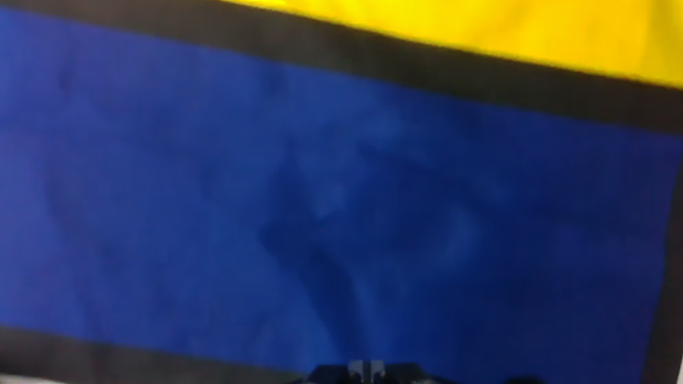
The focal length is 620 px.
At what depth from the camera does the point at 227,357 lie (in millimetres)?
321

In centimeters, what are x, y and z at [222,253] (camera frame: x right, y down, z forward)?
(-6.1, 3.2, 32.2)

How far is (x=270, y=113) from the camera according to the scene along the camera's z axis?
321 millimetres

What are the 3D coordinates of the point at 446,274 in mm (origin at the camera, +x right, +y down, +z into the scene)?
(55, 43, 322)

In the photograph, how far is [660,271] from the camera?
12.65 inches

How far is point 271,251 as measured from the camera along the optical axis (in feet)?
1.055

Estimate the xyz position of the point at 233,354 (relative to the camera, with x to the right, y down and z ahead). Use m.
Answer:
(-0.055, 0.083, 0.322)

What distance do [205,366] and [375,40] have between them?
0.188 meters

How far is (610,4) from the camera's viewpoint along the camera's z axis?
0.320m

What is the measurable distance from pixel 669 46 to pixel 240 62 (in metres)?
0.224

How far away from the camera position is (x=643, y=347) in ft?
1.055

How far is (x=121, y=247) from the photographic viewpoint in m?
0.322

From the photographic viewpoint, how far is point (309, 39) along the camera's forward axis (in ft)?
1.053

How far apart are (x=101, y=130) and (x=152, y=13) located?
64mm

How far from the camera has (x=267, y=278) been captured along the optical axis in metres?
0.322

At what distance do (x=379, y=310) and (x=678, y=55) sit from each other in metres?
0.206

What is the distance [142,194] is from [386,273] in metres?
0.130

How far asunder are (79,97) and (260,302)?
0.137m
